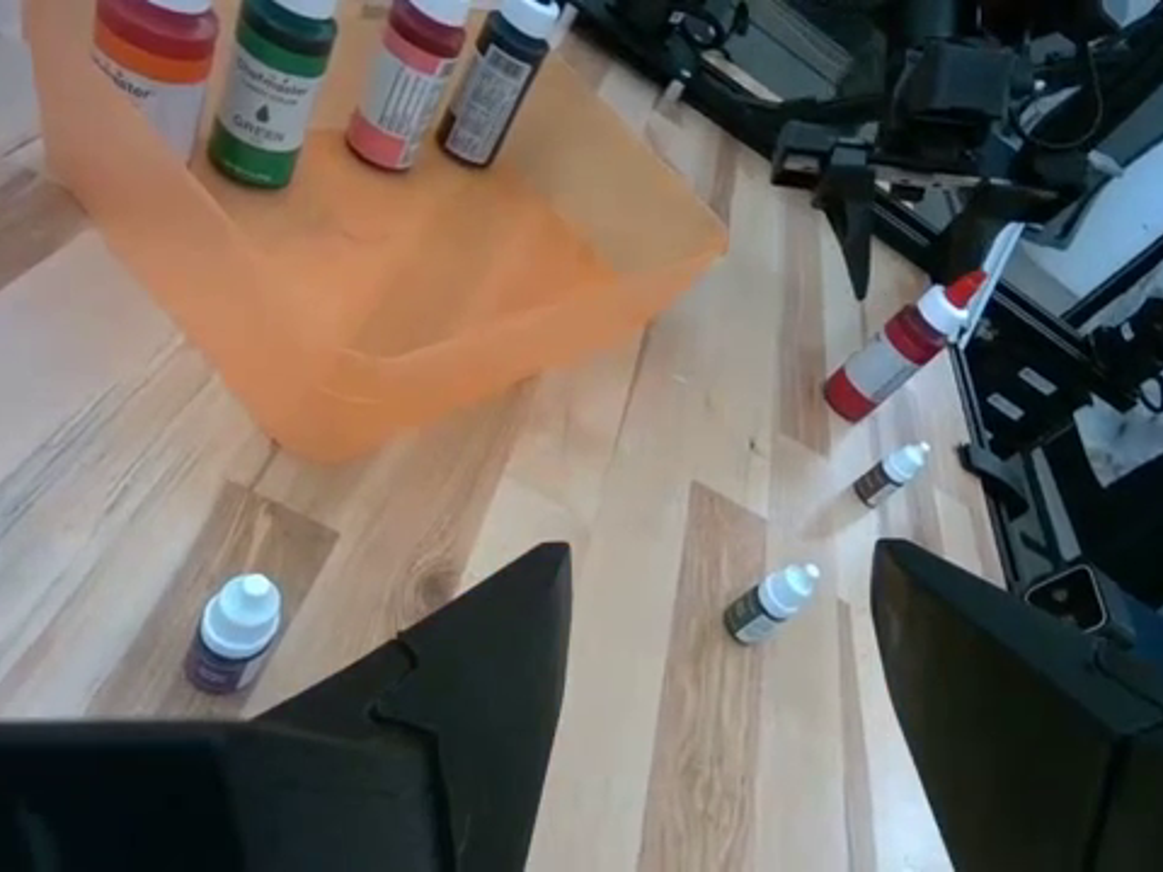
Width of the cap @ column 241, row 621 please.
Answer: 2.4 centimeters
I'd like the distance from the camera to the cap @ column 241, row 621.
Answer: 19.8 centimeters
